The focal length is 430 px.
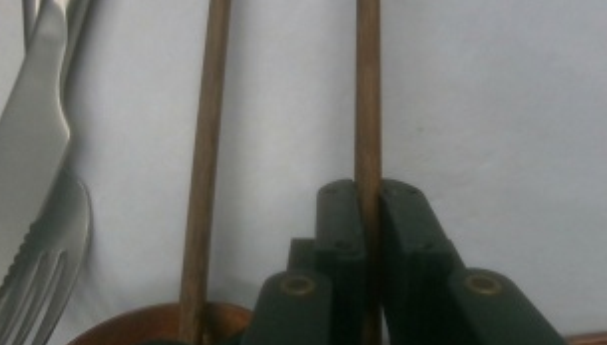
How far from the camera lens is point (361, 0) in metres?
0.10

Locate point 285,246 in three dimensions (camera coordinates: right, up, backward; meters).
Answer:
(-0.005, -0.021, -0.121)

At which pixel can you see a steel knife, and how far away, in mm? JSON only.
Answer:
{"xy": [2, 192], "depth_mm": 124}

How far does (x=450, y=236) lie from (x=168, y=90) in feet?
0.30

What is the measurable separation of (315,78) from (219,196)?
4.3 centimetres

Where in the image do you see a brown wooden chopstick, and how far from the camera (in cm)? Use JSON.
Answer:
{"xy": [367, 64], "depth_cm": 9.5}

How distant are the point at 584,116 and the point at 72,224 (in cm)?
14.6

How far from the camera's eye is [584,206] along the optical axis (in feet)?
0.36

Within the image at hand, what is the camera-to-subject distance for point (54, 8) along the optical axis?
0.13 meters

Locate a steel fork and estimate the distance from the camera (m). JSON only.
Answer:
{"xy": [24, 312], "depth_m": 0.123}

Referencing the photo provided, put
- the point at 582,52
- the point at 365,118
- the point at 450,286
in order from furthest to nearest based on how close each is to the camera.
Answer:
the point at 582,52 → the point at 365,118 → the point at 450,286

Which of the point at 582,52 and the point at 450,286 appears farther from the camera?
the point at 582,52

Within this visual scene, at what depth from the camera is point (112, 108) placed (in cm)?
13.3

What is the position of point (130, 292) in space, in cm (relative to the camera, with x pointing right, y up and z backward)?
(-5.0, -3.5, -12.7)

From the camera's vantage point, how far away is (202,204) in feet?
0.39

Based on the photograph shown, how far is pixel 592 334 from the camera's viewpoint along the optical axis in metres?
0.11

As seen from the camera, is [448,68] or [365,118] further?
[448,68]

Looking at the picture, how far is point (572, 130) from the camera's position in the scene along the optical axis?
0.371ft

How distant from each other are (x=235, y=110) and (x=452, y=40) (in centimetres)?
6.5

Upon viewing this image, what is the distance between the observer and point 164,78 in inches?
5.21
